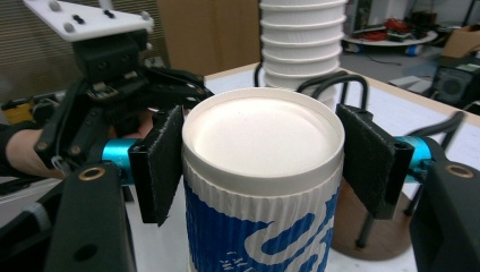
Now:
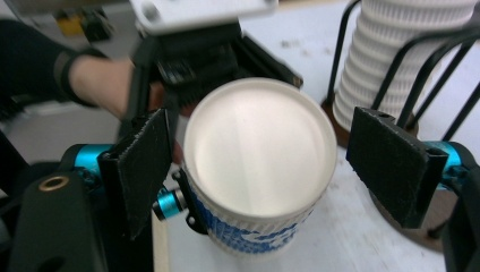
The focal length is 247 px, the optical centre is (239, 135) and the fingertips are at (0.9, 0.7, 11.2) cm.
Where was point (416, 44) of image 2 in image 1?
[304, 89]
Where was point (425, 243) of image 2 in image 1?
[355, 254]
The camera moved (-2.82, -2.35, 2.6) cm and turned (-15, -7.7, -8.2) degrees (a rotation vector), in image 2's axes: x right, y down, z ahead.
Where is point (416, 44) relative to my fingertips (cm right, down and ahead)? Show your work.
In image 1: (304, 89)
Lens distortion: small
Corrected for the turn = (304, 89) rotated by (15, 7.7, 8.2) degrees = (360, 27)
Disparity in x = 360 - 416 = -56 px
Pixels from centre = 360 - 239 = 121 px
Depth = (focal length * move right - pixels from centre * move ahead) / disparity = (247 * (-2.82) - 121 * 2.6) / (-56) = (-696.54 - 314.6) / (-56) = -1011.14 / (-56) = 18.1 cm
Right of the camera = (x - centre x) * depth / focal length = (416 - 239) * 18.1 / 247 = 13.0 cm
Down from the camera = (y - centre y) * depth / focal length = (44 - 135) * 18.1 / 247 = -6.7 cm
From the fingertips = (right, down, depth) - fingertips = (13.0, -6.7, 18.1) - (0.9, 0.7, 11.2) = (12.1, -7.4, 6.9) cm
Between the fingers? no
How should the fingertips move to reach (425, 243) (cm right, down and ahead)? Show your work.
In image 1: (355, 254)
Lens distortion: small
Corrected for the turn = (355, 254) rotated by (15, 7.7, 8.2) degrees = (371, 204)
Disparity in x = 371 - 425 = -54 px
Pixels from centre = 371 - 239 = 132 px
Depth = (focal length * move right - pixels from centre * move ahead) / disparity = (247 * (-2.82) - 132 * 2.6) / (-54) = (-696.54 - 343.2) / (-54) = -1039.74 / (-54) = 19.3 cm
Right of the camera = (x - centre x) * depth / focal length = (425 - 239) * 19.3 / 247 = 14.5 cm
Down from the camera = (y - centre y) * depth / focal length = (243 - 135) * 19.3 / 247 = 8.4 cm
From the fingertips = (right, down, depth) - fingertips = (14.5, 8.4, 19.3) - (0.9, 0.7, 11.2) = (13.6, 7.7, 8.1) cm
Between the fingers? no
